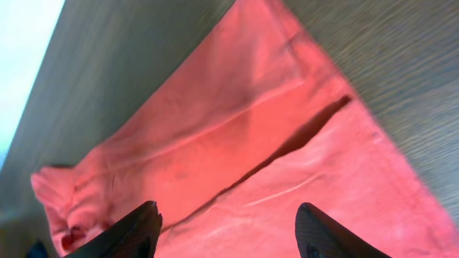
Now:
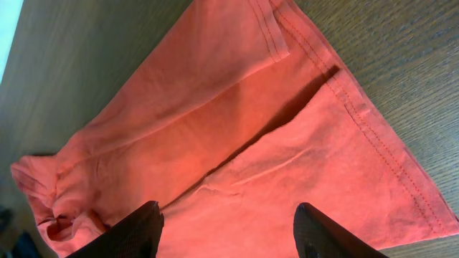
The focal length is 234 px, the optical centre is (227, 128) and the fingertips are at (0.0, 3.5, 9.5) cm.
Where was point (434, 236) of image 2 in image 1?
out of view
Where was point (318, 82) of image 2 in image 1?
[330, 110]
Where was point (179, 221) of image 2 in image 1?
[190, 239]
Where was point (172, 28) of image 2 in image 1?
[191, 54]
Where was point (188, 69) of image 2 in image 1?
[206, 93]
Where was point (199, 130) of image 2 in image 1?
[213, 151]
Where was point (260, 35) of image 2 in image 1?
[274, 64]
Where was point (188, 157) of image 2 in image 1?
[201, 176]
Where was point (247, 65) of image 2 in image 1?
[261, 92]
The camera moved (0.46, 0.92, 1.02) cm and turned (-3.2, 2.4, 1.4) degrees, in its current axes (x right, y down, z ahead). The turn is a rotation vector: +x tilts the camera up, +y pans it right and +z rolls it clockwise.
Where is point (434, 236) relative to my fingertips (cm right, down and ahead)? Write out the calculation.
Same point in image 1: out of view, so can't triangulate
Estimated depth ≈ 17.9 cm
Right of the camera ≈ 16.1 cm
Down from the camera ≈ 8.4 cm
From the fingertips = (right, down, depth) − fingertips = (16.1, 8.4, 17.9) − (0.0, 3.5, 9.5) = (16.1, 4.9, 8.4) cm
Would closing now pinch that exact spot? no
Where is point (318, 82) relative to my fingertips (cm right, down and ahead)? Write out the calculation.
Same point in image 1: (330, 110)
Lens distortion: small
With the camera's turn undone = (330, 110) rotated by (3.2, -2.4, -1.4) degrees = (318, 95)
Disparity in y = 95 − 82 = 13 px
Pixels from centre = 95 − 128 = -33 px
Depth = (focal length × move down − pixels from centre × move ahead) / disparity = (234 × 0.92 − (-33) × 1.02) / 13 = (215.28 − (-33.66)) / 13 = 248.94 / 13 = 19.1 cm
Right of the camera = (x − centre x) × depth / focal length = (318 − 227) × 19.1 / 234 = 7.4 cm
Down from the camera = (y − centre y) × depth / focal length = (82 − 128) × 19.1 / 234 = -3.8 cm
From the fingertips = (right, down, depth) − fingertips = (7.4, -3.8, 19.1) − (0.0, 3.5, 9.5) = (7.4, -7.3, 9.6) cm
Would closing now pinch that exact spot? no
